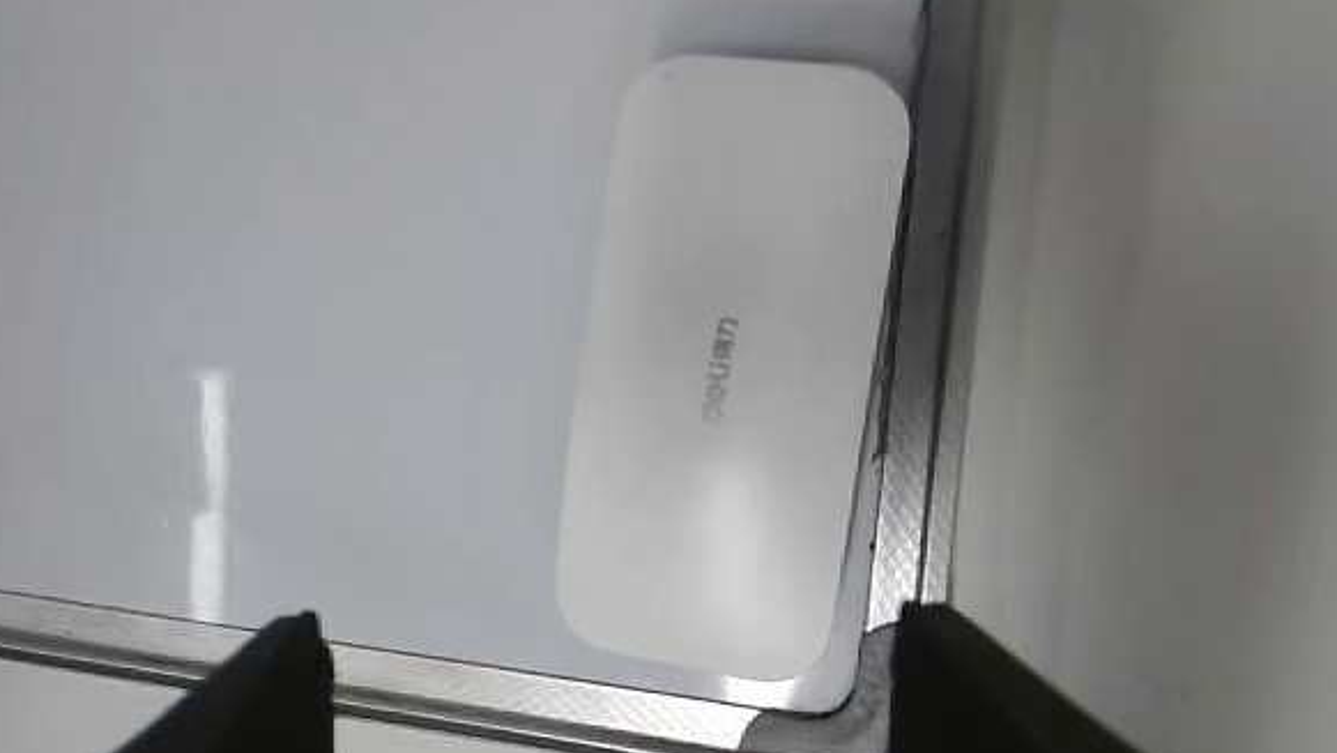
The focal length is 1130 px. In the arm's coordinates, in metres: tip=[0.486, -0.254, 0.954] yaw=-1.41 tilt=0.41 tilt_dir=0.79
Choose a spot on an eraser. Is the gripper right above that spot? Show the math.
Eraser: at (730, 383)
Going straight down, the gripper lands at: (739, 508)
Gap right in the image: about -0.003 m
Gap up in the image: about 0.027 m
Image right, in the arm's axes = (cos(yaw), sin(yaw)) = (cos(-1.41), sin(-1.41)) = (0.160, -0.987)
Image up, in the arm's axes = (-sin(yaw), cos(yaw)) = (0.987, 0.160)
Move = gap right * image right + gap up * image up = -0.003 * (0.160, -0.987) + 0.027 * (0.987, 0.160) = (0.026, 0.007) m
Goal = tip + move = (0.486, -0.254) + (0.026, 0.007) = (0.512, -0.247) m
Distance to move = sqrt(0.026^2 + 0.007^2) = 0.027 m
Lined up (within 0.02 m)? 0.027 >= 0.02, so no
